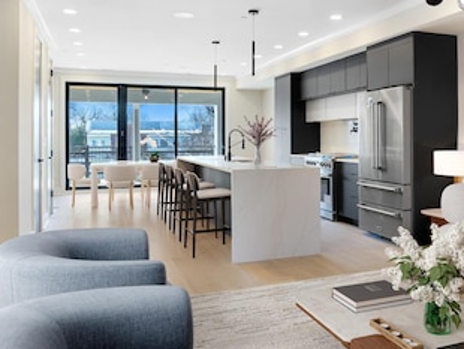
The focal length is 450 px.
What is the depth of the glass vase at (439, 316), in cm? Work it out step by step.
Edges: (434, 302), (434, 335)
Physical size ≈ 14.9 cm
Size in pixels = 335 − 302 = 33 px
Depth = focal length × physical size / size in pixels = 450 × 14.9 / 33 = 203.2 cm
